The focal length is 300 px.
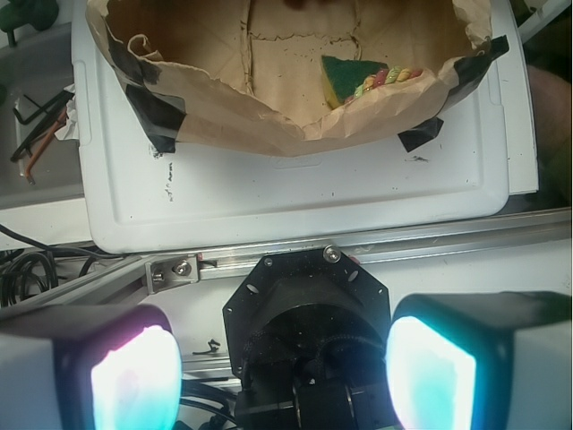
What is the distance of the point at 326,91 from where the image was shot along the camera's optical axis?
0.890ft

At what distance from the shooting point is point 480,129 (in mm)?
277

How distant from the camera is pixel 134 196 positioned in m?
0.285

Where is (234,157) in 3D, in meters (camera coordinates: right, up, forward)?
(-0.036, 0.060, 0.284)

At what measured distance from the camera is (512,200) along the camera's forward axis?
11.02 inches

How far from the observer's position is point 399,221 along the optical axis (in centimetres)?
27.6

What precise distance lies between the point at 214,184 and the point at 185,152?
4.2cm

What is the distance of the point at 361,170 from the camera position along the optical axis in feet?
0.917

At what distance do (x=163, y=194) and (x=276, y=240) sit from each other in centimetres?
11.7

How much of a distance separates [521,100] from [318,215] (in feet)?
0.790

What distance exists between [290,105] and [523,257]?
27.9 centimetres

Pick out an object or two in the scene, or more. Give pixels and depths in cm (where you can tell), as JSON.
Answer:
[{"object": "metal rail", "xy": [235, 262], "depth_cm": 28.9}, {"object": "rope", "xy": [388, 79]}]

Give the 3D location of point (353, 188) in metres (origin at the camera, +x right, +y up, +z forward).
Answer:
(0.076, 0.029, 0.279)

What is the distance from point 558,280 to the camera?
27.9 centimetres

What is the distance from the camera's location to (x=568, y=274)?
0.913ft
